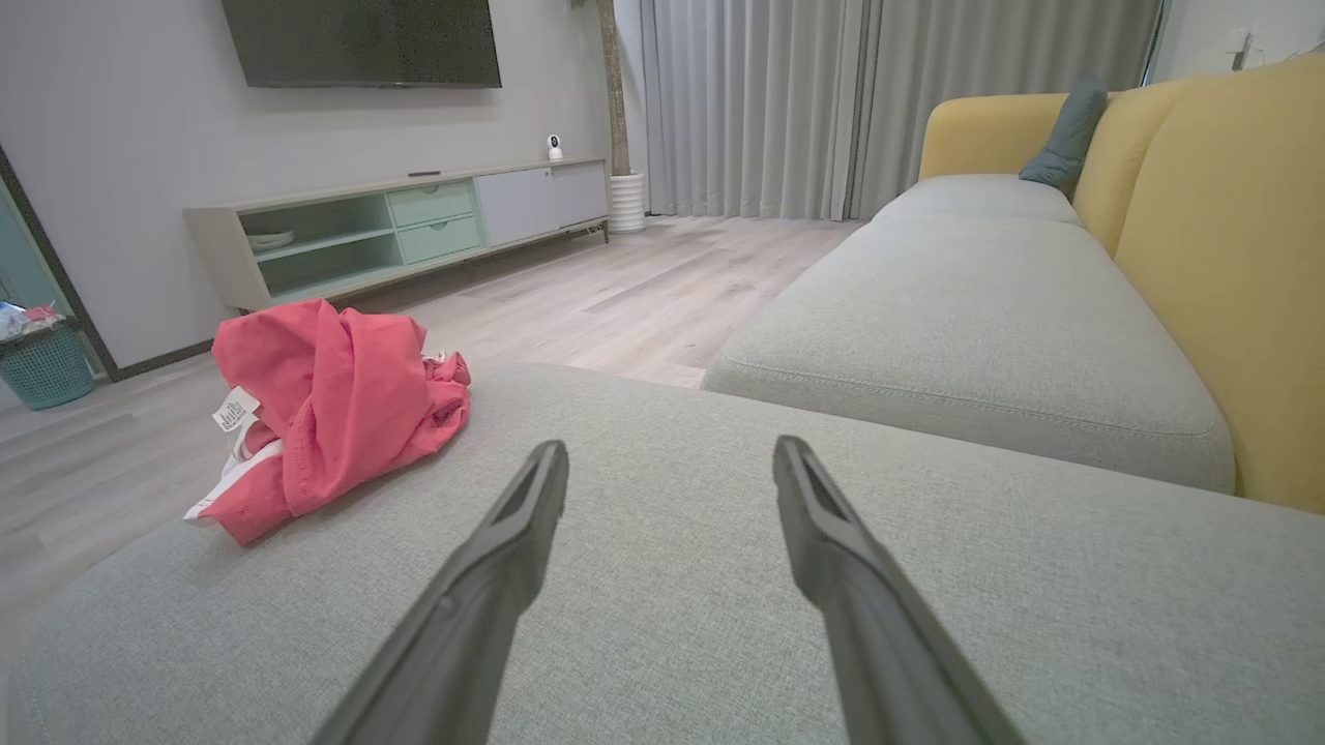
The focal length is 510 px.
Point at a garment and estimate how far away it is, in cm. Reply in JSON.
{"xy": [322, 414], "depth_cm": 36.9}
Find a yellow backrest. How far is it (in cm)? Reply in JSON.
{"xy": [1222, 260], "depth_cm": 61.9}
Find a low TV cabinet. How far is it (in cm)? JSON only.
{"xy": [404, 221], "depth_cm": 210.5}
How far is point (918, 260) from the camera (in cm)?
90.9
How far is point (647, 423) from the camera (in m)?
0.445
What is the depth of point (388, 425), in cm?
38.7
